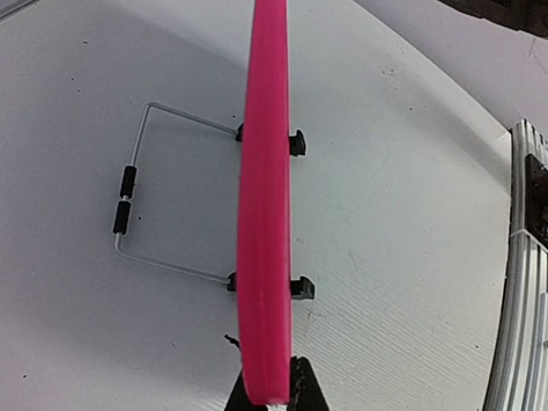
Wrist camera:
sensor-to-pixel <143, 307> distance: 11.4 in
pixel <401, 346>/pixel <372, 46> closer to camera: pixel <401, 346>
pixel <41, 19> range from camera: 14.2 in
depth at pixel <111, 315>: 10.8 in
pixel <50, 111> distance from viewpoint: 12.7 in
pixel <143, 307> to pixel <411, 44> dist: 26.7 in
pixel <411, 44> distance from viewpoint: 27.5 in
